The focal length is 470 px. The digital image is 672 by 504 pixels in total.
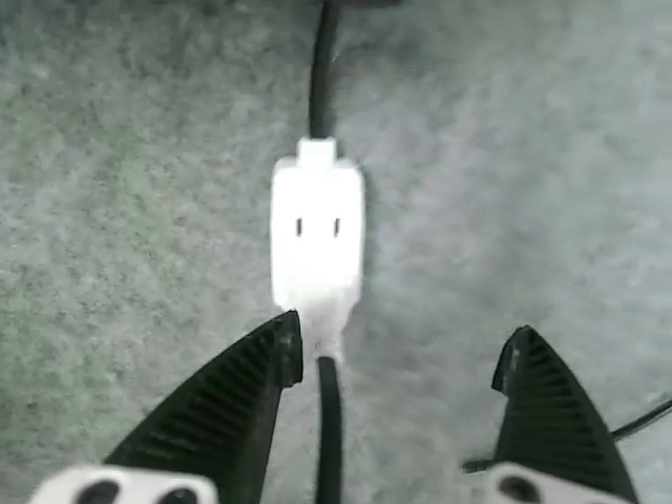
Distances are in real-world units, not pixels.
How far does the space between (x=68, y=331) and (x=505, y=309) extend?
0.17 m

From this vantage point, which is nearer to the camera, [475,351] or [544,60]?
[544,60]

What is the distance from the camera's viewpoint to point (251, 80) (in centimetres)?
15.0

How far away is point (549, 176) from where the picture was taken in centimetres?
17.1

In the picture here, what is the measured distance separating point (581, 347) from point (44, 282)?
215 mm

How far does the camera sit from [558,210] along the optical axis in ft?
0.58

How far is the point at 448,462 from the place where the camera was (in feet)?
0.75

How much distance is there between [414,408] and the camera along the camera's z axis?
0.695ft

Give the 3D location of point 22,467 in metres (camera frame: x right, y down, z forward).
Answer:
(-0.139, 0.092, 0.201)

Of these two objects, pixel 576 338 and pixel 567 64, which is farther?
pixel 576 338

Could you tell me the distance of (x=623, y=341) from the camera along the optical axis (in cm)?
20.5

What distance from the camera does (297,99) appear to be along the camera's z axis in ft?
0.50

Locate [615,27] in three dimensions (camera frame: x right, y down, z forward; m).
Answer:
(0.087, -0.072, 0.153)

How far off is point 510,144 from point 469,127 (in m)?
0.02

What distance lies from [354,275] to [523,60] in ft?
0.29

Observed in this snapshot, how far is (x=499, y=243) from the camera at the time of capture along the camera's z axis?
7.10 inches

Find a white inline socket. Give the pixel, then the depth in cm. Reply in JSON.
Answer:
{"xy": [318, 236], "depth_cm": 15.5}
